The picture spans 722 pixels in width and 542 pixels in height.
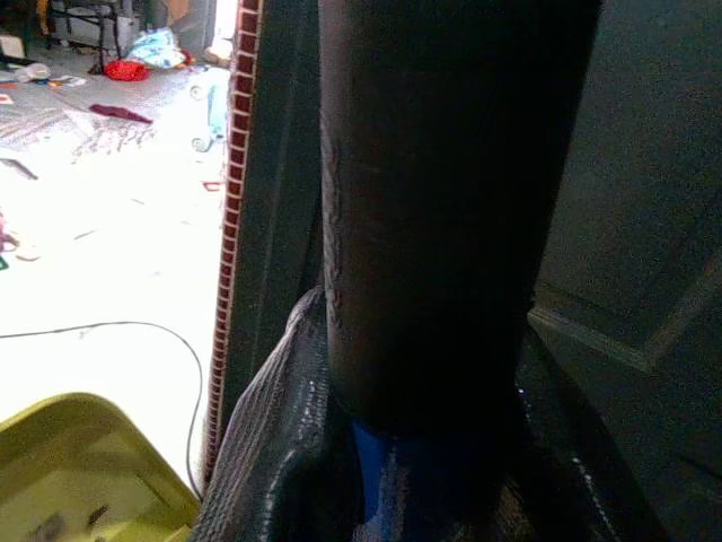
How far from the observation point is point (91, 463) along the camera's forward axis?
513 millimetres

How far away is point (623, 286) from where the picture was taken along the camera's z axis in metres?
0.41

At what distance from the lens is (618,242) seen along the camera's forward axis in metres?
0.39

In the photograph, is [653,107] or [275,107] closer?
[653,107]

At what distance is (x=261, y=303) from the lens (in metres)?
0.57

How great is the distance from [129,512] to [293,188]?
0.42 metres

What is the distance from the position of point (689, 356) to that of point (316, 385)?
45.7 cm

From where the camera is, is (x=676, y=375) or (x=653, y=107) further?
(x=676, y=375)

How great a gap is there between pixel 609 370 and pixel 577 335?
0.05 m

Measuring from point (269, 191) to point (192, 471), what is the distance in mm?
623

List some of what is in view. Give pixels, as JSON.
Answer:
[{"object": "dark handle", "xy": [439, 204]}]

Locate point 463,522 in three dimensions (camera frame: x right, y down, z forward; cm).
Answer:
(1.4, 3.7, 6.6)

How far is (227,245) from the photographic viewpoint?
0.52m

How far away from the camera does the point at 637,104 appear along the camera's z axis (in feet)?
1.12

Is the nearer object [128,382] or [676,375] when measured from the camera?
[676,375]

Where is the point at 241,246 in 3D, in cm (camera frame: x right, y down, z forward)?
(-13.6, -2.2, 51.8)

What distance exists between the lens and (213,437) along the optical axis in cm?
74.0

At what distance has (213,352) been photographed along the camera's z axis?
25.03 inches
